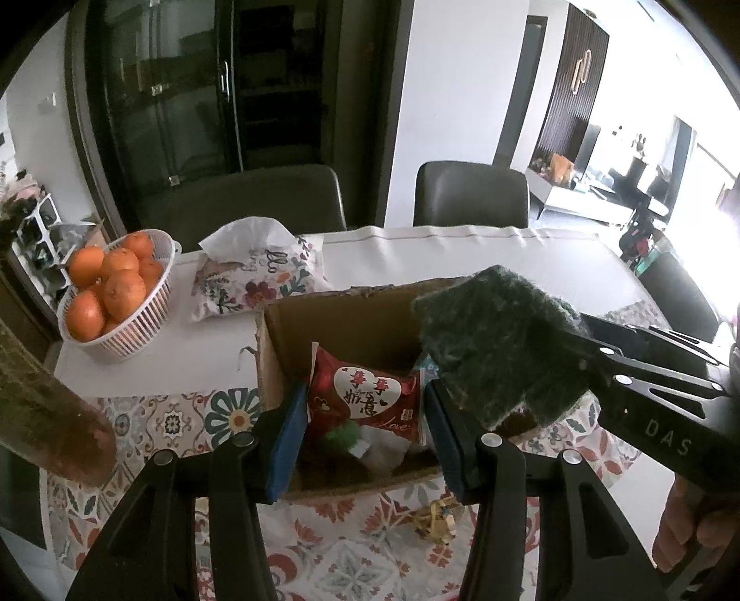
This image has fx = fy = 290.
Query: Estimate the white heart near [368, 395]'s real width, not how big it looks in the image. Answer in inches. Answer in JSON.
Result: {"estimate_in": 1.0}
Query: Which of the floral tissue pouch near [276, 272] and the box near [368, 328] is at the greater distance from the camera? Answer in JSON.
Result: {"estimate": "floral tissue pouch"}
Query: How far are the box near [368, 328] and the white heart near [368, 395] from each other in inches? Answer in JSON.
Result: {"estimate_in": 6.1}
